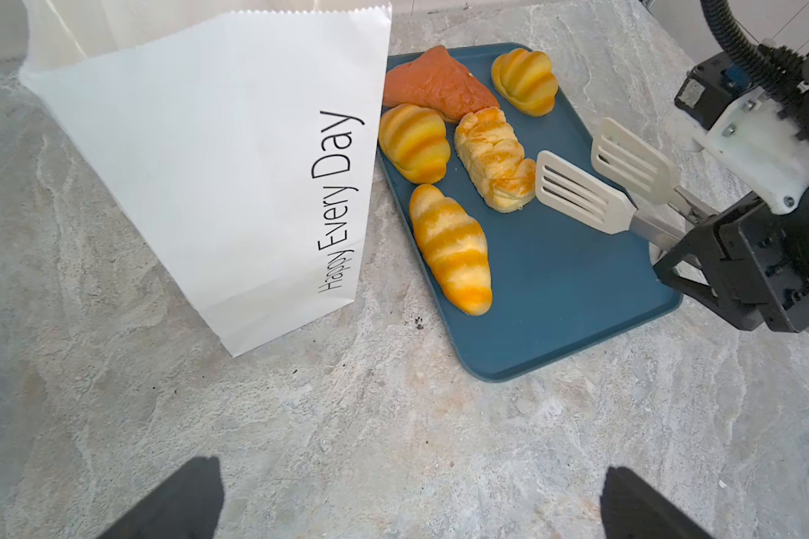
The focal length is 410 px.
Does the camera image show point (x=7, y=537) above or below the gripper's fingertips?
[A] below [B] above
A
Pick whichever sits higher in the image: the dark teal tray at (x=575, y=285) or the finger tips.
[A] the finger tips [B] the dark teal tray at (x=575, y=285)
B
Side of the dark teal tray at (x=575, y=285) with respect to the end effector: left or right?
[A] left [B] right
B
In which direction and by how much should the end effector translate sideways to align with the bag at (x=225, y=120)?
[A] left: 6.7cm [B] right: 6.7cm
A
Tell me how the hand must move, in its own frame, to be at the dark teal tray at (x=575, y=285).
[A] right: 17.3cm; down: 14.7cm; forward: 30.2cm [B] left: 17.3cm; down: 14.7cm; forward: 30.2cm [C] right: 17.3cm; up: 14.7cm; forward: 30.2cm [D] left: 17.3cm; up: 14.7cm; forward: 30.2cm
A
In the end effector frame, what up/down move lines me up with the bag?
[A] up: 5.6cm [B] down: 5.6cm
A
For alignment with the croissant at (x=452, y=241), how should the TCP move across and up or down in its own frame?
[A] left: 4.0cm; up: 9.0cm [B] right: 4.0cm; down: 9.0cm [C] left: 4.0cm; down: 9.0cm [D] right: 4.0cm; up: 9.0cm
B
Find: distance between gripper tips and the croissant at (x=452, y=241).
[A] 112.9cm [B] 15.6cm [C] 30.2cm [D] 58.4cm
C
